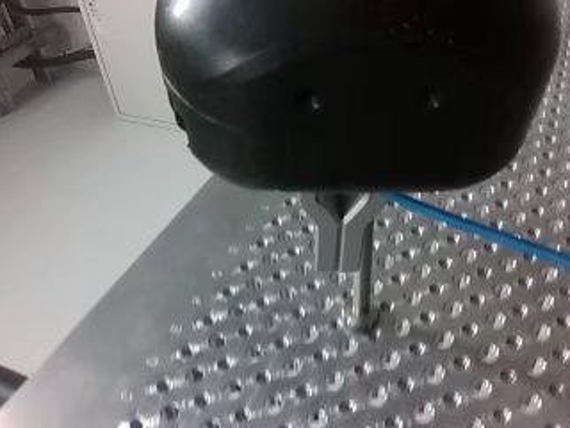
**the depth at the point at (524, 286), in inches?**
It's about 11 inches away.

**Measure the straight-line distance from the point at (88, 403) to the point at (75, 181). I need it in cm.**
Around 143 centimeters.

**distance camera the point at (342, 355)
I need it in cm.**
It's about 25 centimeters away.

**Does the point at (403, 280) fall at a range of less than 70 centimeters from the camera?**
Yes.

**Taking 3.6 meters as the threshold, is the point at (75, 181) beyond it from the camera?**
No.

